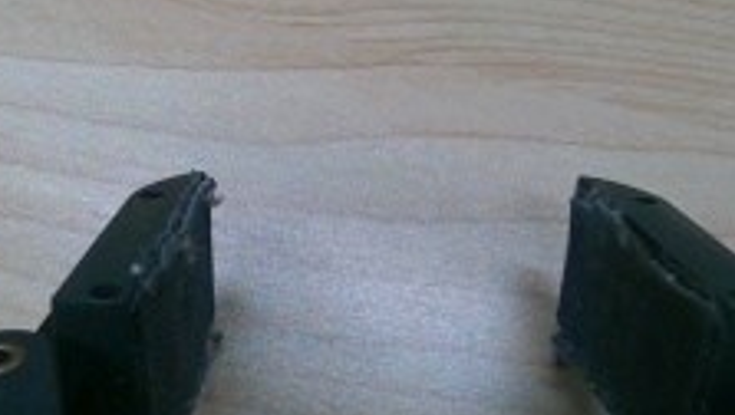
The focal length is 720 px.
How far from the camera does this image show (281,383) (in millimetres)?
103

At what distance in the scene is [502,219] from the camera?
0.12 m

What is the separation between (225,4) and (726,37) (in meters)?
0.10

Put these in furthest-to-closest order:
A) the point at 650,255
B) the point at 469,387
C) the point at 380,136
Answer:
the point at 380,136 > the point at 469,387 > the point at 650,255

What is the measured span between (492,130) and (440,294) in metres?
0.03

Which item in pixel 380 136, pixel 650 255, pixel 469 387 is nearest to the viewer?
pixel 650 255

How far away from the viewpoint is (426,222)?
11.7cm

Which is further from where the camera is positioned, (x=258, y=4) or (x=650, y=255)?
(x=258, y=4)

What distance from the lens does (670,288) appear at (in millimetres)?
73

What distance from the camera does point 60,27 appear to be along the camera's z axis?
0.437 feet

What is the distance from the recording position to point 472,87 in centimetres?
13.1

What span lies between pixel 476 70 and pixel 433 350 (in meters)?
0.05

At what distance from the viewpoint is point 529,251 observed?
11.6 cm

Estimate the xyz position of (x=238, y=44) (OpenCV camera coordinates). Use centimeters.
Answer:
(-2.4, -3.1, 13.3)

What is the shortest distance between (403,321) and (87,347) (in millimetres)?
54

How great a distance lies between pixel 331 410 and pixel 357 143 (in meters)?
0.05

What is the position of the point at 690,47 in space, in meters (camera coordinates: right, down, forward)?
(0.061, -0.030, 0.139)

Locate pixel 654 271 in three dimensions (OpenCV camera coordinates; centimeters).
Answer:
(3.0, 0.7, 7.6)

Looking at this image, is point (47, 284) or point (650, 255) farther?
point (47, 284)

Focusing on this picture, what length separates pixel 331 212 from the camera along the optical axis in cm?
11.7

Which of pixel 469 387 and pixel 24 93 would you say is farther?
pixel 24 93

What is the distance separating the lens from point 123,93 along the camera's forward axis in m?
0.13
